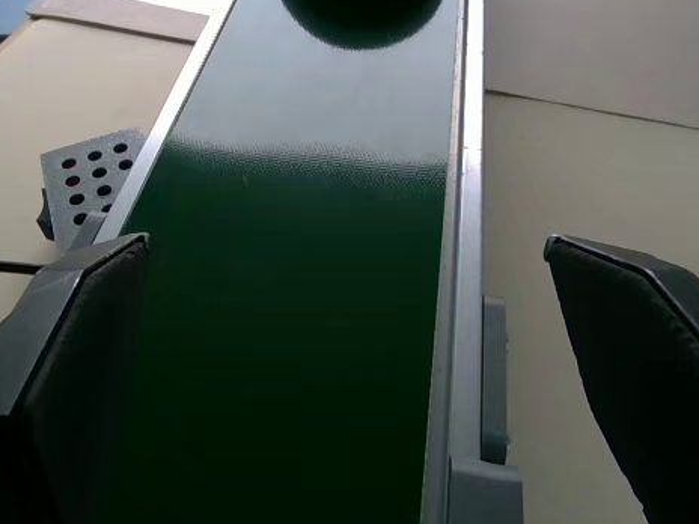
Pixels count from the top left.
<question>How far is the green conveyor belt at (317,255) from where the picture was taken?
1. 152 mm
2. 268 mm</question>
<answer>1</answer>
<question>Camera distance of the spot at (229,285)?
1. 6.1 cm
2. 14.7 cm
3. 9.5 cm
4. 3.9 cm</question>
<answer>2</answer>
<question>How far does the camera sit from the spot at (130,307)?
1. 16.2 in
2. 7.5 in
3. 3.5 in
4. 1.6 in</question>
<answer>3</answer>
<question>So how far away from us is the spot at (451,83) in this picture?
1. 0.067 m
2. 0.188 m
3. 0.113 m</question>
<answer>2</answer>
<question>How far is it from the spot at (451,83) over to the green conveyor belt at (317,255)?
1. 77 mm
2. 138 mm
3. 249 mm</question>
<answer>1</answer>
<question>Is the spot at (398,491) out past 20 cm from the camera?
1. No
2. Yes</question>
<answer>1</answer>
